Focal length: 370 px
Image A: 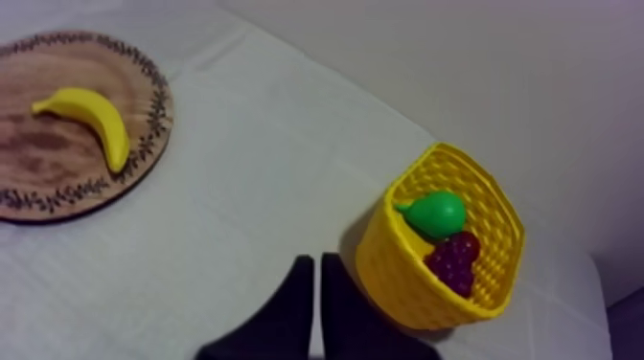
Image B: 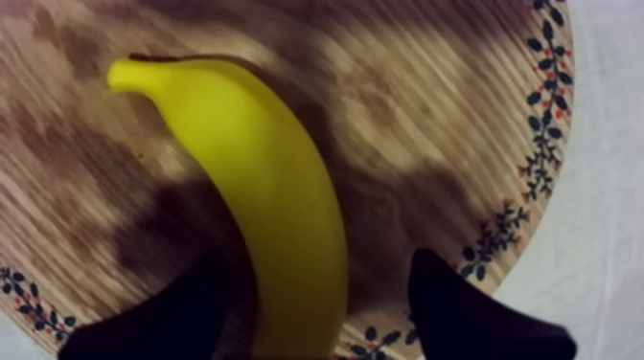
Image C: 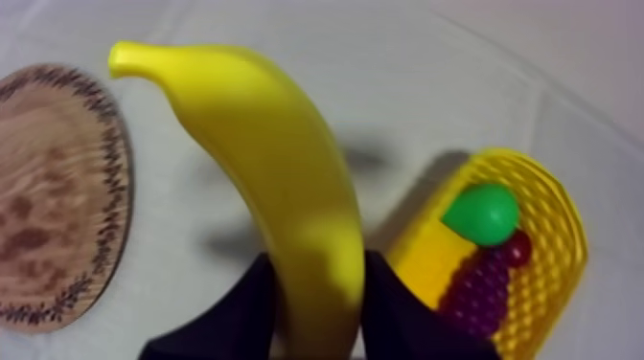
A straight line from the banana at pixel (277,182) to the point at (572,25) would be 42.7 cm long.
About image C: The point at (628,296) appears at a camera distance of 41.3 cm.
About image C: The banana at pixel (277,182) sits 9.8 cm from the camera.
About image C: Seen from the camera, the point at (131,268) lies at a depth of 32.4 cm.
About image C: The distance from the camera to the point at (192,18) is 36.6 cm.
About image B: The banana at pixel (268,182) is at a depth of 10.1 cm.
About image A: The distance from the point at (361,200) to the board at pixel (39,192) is 37.7 cm.
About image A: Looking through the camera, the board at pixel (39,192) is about 27.5 cm away.
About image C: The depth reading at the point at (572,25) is 34.4 cm.
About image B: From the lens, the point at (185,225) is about 13.3 cm away.
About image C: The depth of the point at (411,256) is 36.6 cm.
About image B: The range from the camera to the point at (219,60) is 12.0 cm.
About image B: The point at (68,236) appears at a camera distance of 12.5 cm.
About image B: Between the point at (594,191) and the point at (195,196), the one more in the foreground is the point at (195,196).
